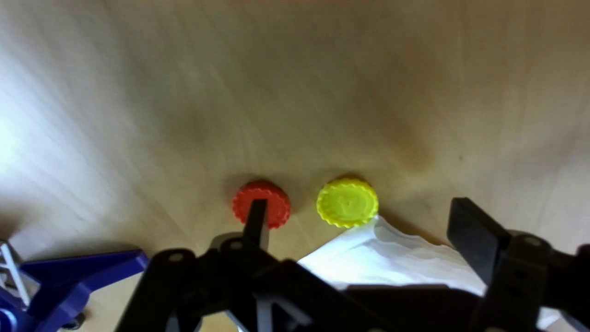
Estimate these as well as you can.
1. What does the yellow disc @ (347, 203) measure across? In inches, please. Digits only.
1.3
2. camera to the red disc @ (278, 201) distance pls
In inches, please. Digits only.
7.2
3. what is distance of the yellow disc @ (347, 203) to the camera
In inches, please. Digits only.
7.0
